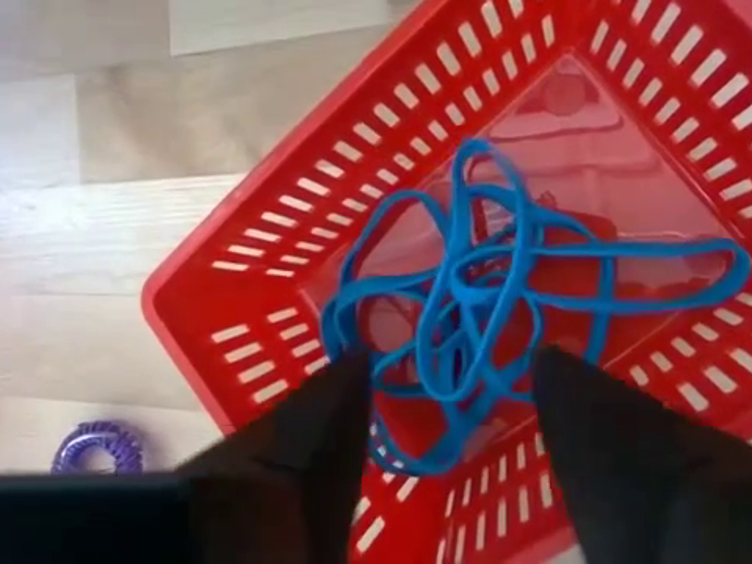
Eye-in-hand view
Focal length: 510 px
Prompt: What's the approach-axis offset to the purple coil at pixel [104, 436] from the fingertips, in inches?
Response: 2.8

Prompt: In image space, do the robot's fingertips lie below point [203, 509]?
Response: Nope

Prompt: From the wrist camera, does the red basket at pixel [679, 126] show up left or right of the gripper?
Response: right

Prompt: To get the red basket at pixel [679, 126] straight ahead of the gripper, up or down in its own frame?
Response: up

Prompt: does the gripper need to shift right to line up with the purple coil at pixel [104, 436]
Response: Nope

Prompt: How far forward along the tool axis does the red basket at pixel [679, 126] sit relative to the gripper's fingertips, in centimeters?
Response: 4.7

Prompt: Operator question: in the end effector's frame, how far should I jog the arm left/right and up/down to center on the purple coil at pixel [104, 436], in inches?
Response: 5.3 to the left; 3.0 down

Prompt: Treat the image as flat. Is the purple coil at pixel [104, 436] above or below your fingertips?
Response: Below

